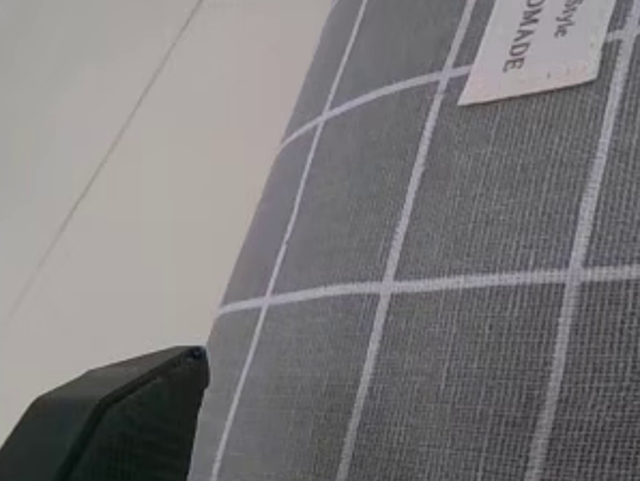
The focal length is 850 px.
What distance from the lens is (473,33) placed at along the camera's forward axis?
0.452 feet

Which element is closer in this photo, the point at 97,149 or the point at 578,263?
the point at 578,263

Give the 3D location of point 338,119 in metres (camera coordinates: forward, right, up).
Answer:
(0.158, 0.004, 0.022)

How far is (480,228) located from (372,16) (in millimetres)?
68

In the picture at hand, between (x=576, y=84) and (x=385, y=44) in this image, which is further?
(x=385, y=44)

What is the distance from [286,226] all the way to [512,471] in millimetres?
75

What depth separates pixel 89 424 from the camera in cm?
7.4

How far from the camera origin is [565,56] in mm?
118

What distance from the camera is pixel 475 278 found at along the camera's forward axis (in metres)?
0.110

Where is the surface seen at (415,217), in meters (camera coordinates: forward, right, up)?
(0.125, 0.014, 0.003)

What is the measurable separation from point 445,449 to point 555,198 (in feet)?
0.113

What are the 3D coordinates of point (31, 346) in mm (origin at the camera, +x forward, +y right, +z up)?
(278, -91, -34)

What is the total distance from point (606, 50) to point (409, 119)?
3.6 cm

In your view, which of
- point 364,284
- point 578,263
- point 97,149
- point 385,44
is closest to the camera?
point 578,263

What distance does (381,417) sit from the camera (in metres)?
0.112

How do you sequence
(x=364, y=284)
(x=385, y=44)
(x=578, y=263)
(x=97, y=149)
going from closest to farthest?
(x=578, y=263) < (x=364, y=284) < (x=385, y=44) < (x=97, y=149)

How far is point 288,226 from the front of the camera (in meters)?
0.155

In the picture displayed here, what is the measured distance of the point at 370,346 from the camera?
11.9 centimetres

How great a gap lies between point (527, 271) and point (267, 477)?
0.051m

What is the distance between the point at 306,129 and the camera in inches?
6.58

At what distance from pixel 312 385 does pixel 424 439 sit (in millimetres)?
26

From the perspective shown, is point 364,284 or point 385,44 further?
point 385,44

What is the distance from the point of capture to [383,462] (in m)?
0.108
